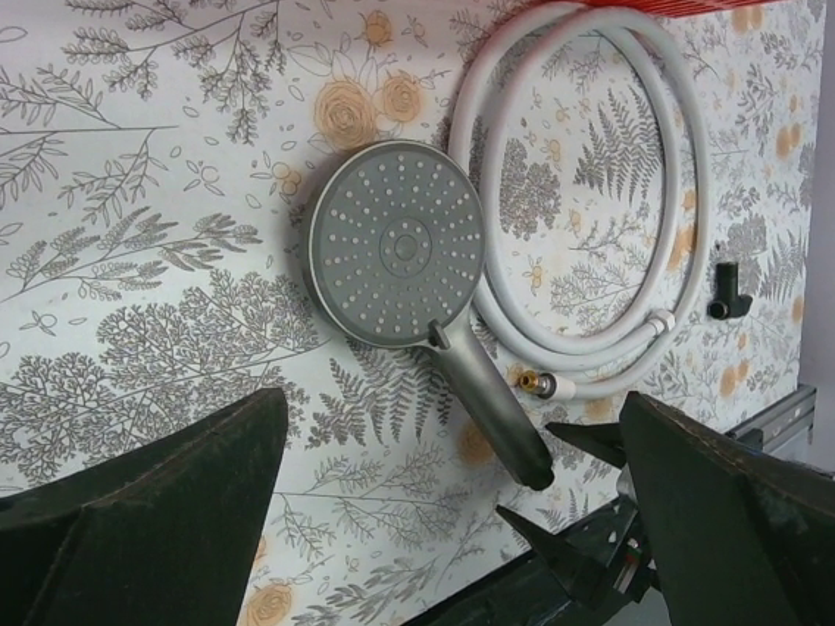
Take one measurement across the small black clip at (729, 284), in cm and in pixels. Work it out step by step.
Real size ≈ 6.2 cm
Edges: (729, 262), (729, 319)
Apparent size = 319 - 262 = 57 px
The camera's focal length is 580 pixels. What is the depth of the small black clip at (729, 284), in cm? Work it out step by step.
Distance = focal length × real size / apparent size = 580 × 6.2 / 57 = 63.1 cm
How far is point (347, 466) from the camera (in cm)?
35.4
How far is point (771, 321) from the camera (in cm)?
74.9
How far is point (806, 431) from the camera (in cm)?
89.2
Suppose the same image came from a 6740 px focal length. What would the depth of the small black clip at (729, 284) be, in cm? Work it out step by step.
Distance = focal length × real size / apparent size = 6740 × 6.2 / 57 = 733.1 cm
